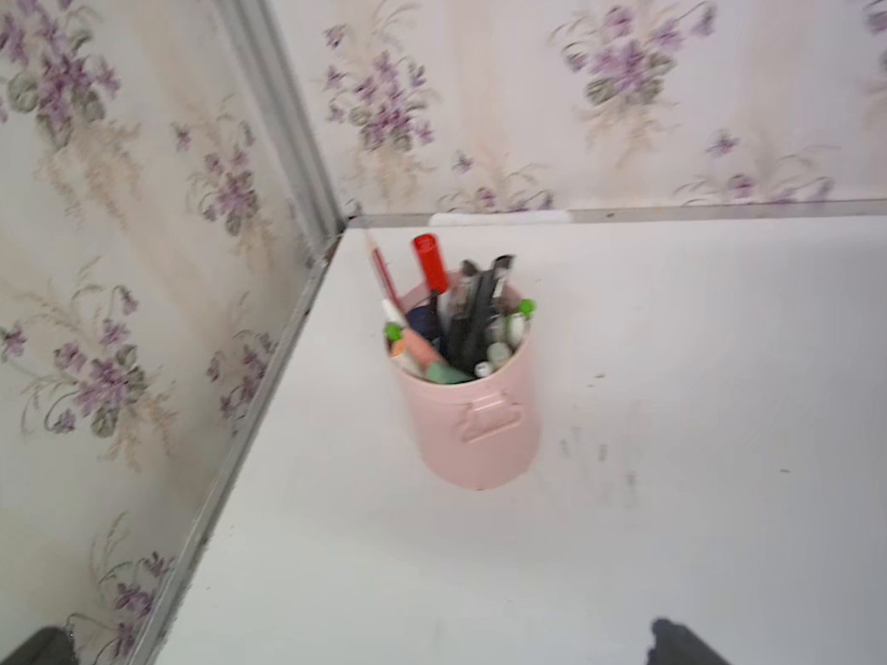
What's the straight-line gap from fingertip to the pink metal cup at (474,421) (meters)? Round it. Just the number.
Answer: 0.27
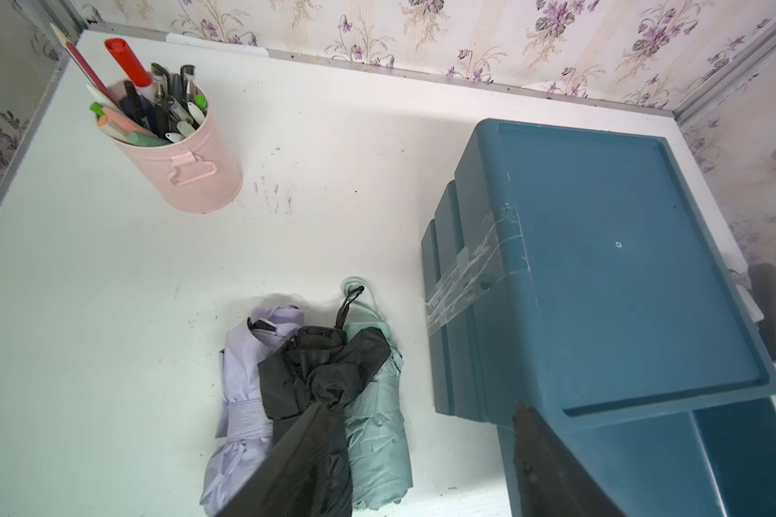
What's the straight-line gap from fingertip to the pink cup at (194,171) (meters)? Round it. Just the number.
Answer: 0.36
